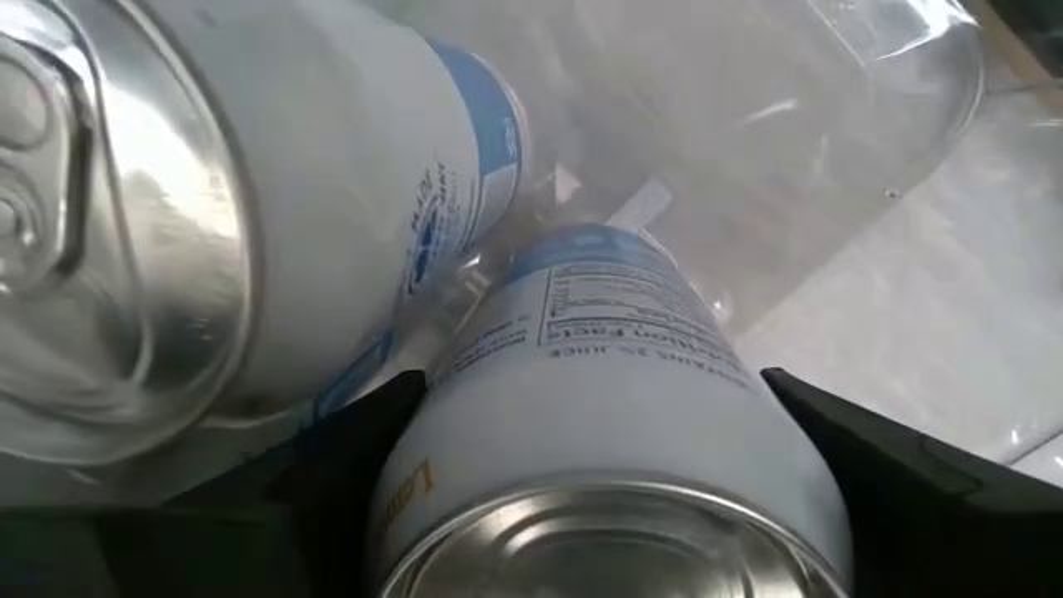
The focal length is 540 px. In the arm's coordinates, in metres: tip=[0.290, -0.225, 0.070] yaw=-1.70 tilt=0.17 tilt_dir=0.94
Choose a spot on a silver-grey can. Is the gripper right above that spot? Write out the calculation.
Silver-grey can: pixel (607, 465)
Where the gripper would land: (590, 392)
Offset right in the picture ≈ 0.004 m
Offset up in the picture ≈ 0.016 m (measured in the arm's xy plane; from this camera angle, the point appears below the landing spot)
Picture right, in the arm's axes = (cos(yaw), sin(yaw)) = (cos(-1.70), sin(-1.70)) = (-0.129, -0.992)
Picture up, in the arm's axes = (-sin(yaw), cos(yaw)) = (0.992, -0.129)
Move = offset right × picture right + offset up × picture up = 0.004 × (-0.129, -0.992) + 0.016 × (0.992, -0.129) = (0.015, -0.006) m
Target = tip + move = (0.290, -0.225) + (0.015, -0.006) = (0.305, -0.231) m
Length of the move = √(0.015² + (-0.006)²) = 0.016 m
Lined up (within 0.02 m)? 0.016 < 0.02, so yes
